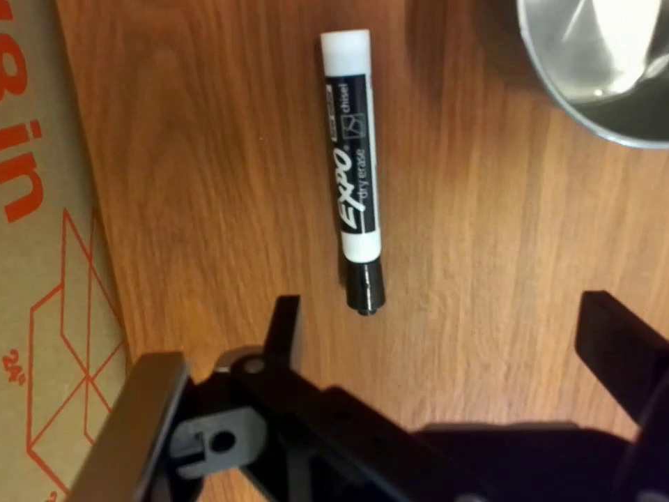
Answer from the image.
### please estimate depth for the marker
201 mm

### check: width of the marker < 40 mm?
yes

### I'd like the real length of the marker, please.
117 mm

